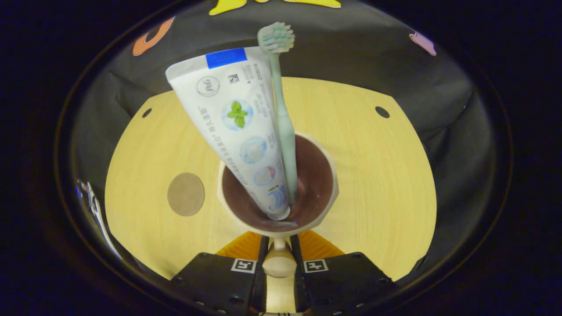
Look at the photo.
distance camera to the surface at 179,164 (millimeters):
239
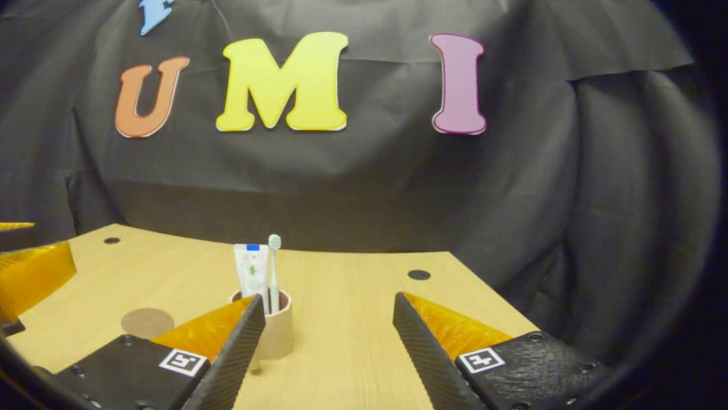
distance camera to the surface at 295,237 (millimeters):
675
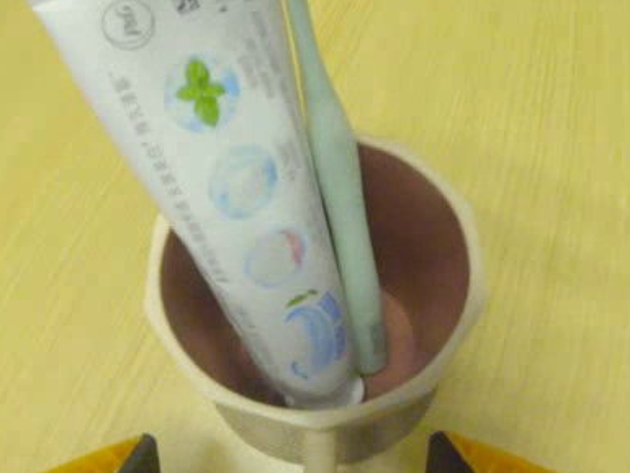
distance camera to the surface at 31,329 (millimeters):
288
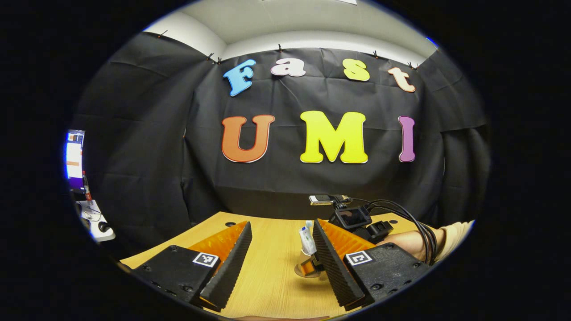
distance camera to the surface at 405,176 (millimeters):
570
